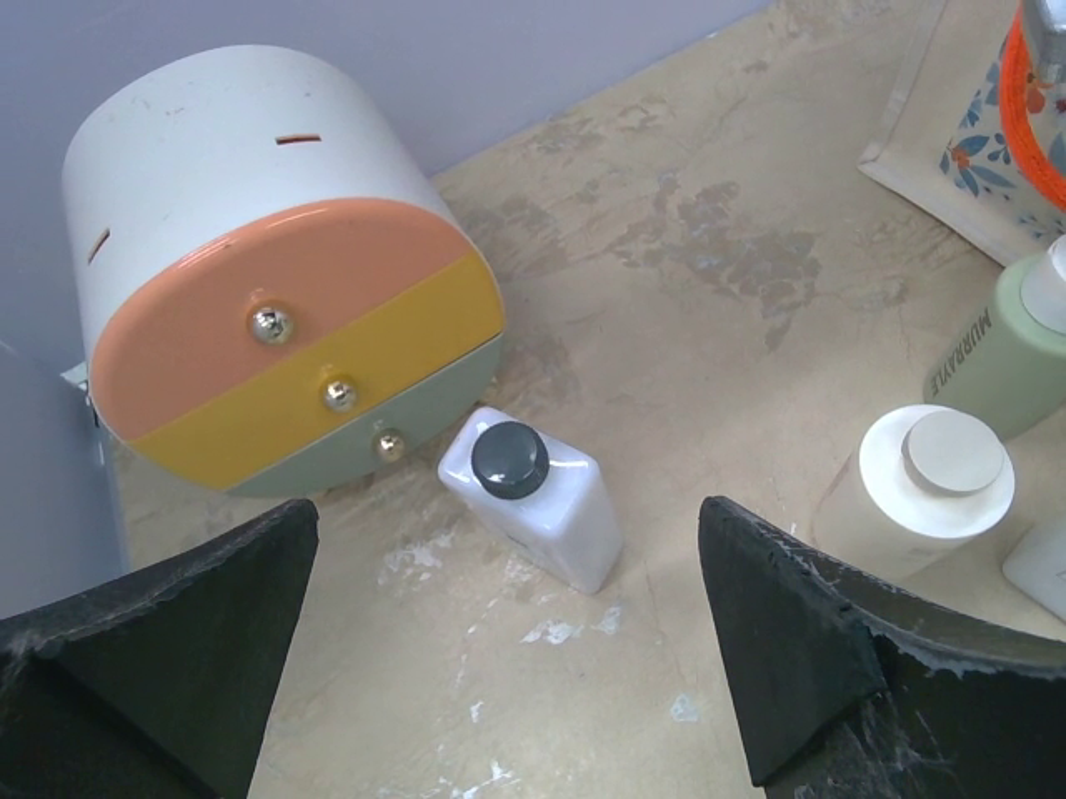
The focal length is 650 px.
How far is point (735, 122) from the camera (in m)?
0.60
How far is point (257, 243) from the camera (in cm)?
29.6
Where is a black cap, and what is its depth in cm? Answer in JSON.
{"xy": [508, 458], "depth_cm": 29.9}
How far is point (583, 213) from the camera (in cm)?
58.8
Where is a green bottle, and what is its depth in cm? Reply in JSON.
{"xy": [1001, 373], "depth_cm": 37.0}
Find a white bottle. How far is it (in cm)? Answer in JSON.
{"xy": [926, 483], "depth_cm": 29.0}
